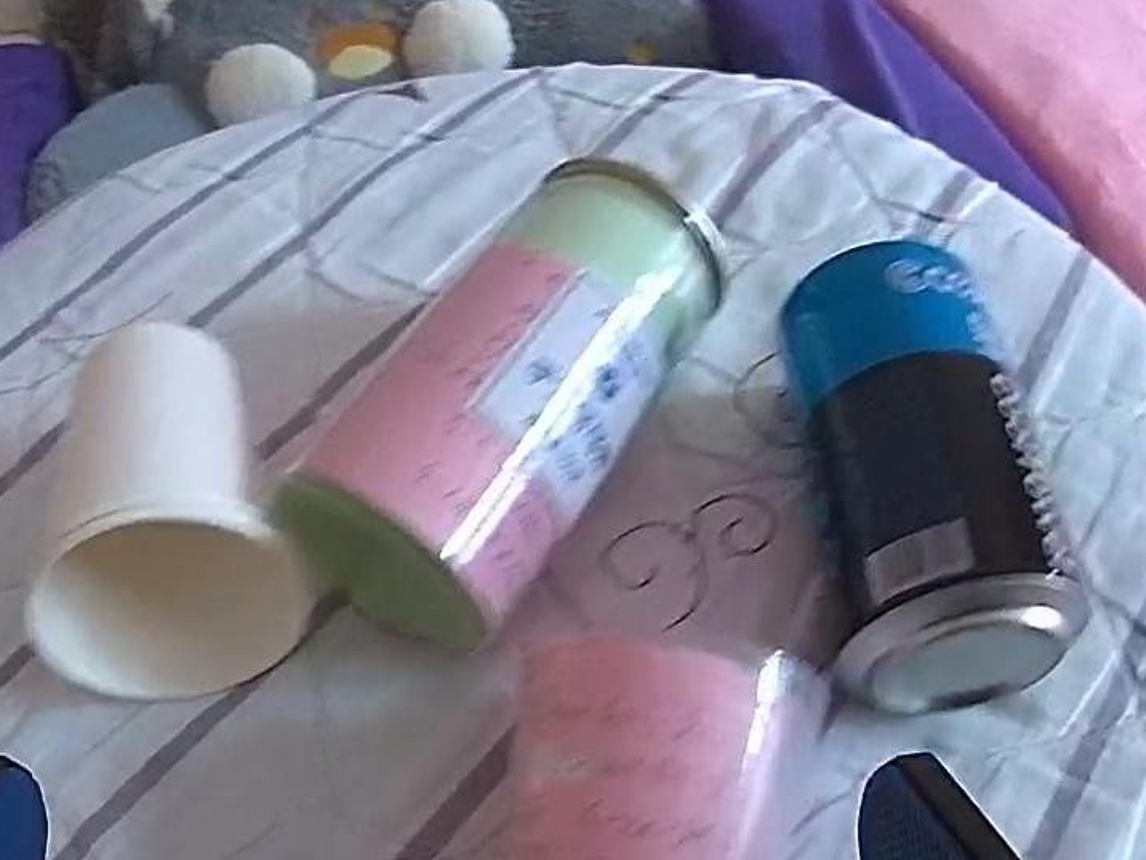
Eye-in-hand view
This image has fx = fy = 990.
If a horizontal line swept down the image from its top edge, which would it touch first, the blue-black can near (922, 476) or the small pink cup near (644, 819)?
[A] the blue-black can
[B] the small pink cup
A
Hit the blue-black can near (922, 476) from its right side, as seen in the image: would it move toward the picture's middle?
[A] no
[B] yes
B
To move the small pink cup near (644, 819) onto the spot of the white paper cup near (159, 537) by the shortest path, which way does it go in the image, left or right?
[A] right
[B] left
B
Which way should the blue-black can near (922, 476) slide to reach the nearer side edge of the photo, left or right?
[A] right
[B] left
A
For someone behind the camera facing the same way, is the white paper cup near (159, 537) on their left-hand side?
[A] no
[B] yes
B
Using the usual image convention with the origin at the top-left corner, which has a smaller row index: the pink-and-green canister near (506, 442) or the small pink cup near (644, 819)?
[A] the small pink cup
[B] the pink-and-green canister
B
